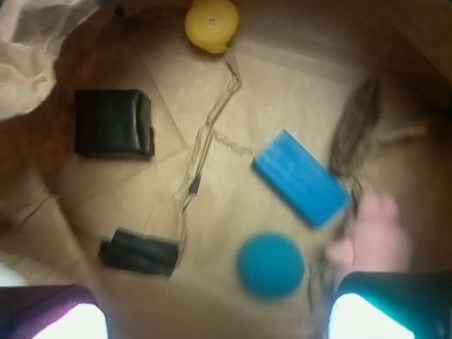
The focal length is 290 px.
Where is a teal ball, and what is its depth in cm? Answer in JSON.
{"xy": [269, 264], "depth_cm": 18.5}
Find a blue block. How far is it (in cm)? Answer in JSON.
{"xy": [300, 178], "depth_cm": 18.8}
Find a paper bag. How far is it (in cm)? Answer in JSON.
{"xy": [14, 62], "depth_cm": 11.1}
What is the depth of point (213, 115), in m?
0.20
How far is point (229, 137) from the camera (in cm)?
20.4
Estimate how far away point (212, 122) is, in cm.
20.3
